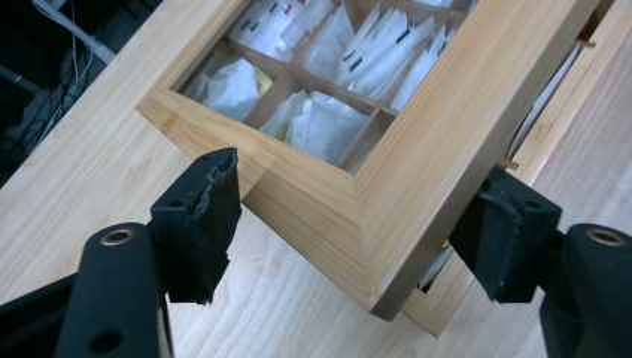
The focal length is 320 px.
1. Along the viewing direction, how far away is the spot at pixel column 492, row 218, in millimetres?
That's 79 millimetres.
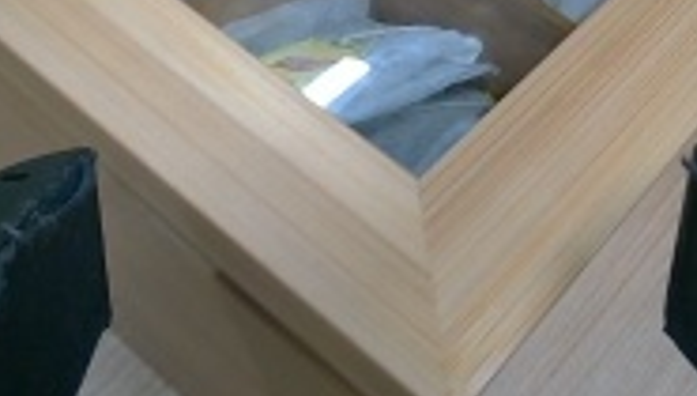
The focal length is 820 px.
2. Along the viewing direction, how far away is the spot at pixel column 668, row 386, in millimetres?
That's 194 millimetres.
